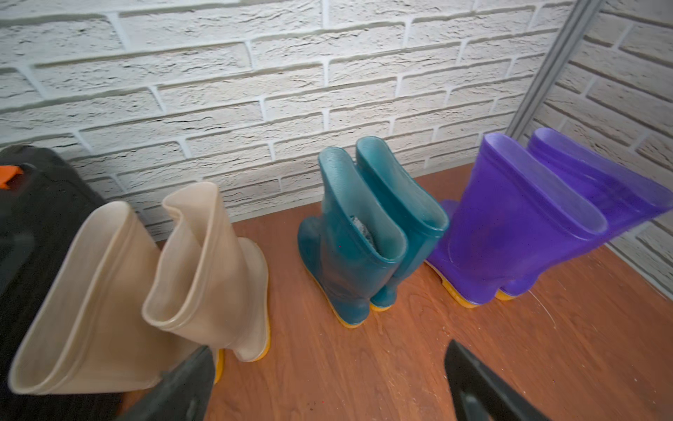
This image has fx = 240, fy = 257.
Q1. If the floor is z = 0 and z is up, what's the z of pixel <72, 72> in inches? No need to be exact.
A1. It's 13 inches up.

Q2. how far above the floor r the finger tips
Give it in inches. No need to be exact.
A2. The tips are 14 inches up.

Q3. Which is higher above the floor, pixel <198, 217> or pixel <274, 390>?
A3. It's pixel <198, 217>.

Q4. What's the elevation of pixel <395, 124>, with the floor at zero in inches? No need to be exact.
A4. Its height is 6 inches.

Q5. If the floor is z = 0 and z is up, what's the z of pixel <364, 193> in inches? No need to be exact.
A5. Its height is 10 inches.

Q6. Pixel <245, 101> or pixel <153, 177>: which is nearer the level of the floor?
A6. Pixel <153, 177> is lower.

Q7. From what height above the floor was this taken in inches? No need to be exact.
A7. It's 18 inches up.

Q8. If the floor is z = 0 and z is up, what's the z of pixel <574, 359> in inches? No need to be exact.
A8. Its height is 0 inches.

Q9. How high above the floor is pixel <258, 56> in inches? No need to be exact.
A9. Its height is 13 inches.

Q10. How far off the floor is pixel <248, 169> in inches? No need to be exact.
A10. It's 4 inches up.

